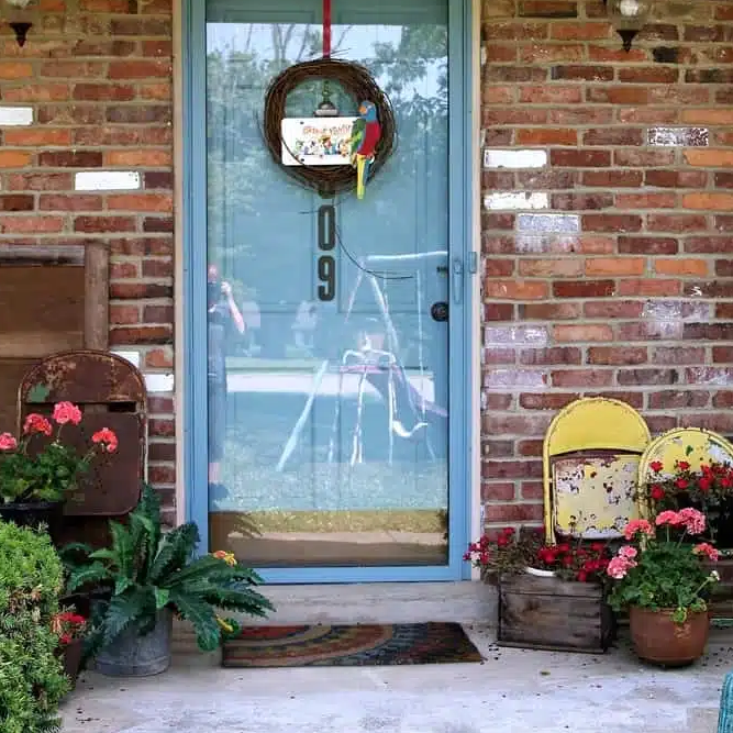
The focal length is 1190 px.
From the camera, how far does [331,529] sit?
15.7 feet

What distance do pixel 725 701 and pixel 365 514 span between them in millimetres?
2086

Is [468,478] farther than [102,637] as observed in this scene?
Yes

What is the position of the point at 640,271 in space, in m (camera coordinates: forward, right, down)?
(4.68, 1.08, -0.37)

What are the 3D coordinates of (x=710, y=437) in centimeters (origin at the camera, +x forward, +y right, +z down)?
(459, 133, 28)

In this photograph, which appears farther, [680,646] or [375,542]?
[375,542]

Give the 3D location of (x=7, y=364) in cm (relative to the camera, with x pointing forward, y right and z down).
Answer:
(457, -138, -1)

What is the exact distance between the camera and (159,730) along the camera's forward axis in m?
3.47

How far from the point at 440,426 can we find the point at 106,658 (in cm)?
160

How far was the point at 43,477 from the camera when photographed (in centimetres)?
402

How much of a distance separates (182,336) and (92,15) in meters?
1.27

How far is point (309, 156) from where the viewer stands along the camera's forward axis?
4.65 m

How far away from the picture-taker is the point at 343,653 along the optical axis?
13.8 ft

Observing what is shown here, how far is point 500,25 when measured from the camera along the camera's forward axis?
461 centimetres

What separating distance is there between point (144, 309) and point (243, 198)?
60cm

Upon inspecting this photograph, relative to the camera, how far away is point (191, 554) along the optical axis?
4.32 meters

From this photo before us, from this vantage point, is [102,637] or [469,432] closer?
[102,637]

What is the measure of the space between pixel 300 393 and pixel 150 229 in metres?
0.88

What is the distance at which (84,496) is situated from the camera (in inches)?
172

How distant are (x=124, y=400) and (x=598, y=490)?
1842 mm

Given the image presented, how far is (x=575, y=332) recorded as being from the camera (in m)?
4.66
